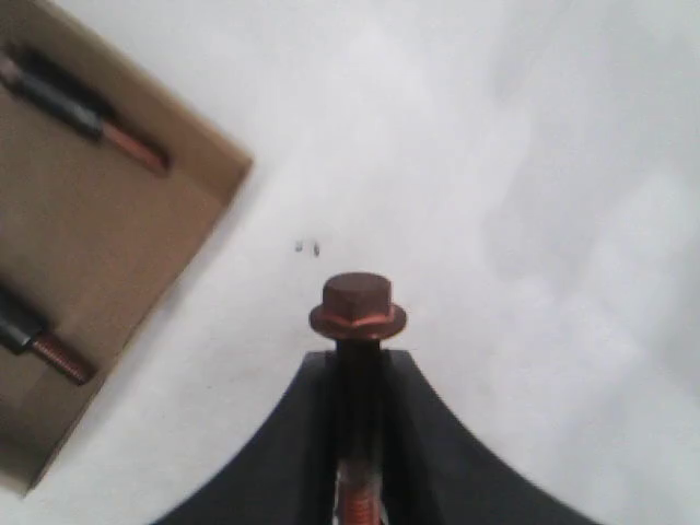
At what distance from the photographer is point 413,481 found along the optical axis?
6.9 centimetres

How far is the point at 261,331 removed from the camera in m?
0.231

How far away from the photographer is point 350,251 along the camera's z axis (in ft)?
0.802

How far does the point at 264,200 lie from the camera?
230 mm

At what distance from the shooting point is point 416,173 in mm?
256

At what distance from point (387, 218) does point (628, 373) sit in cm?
16.9

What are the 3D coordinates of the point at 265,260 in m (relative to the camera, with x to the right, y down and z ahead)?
(-0.037, 0.009, 0.231)

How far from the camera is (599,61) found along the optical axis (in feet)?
0.960

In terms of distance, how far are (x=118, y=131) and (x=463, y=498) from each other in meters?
0.179

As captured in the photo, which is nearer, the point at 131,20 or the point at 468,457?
the point at 468,457

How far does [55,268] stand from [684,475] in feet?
1.135

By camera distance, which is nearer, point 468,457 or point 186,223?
point 468,457

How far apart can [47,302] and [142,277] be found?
33mm

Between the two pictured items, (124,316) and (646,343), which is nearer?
(124,316)

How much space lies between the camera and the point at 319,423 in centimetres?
8.5

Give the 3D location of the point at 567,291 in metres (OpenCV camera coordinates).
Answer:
(0.115, 0.028, 0.288)

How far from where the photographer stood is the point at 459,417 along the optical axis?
0.264 metres

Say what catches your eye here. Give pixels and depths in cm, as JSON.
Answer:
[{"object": "bolt", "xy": [358, 306], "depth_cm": 9.7}]
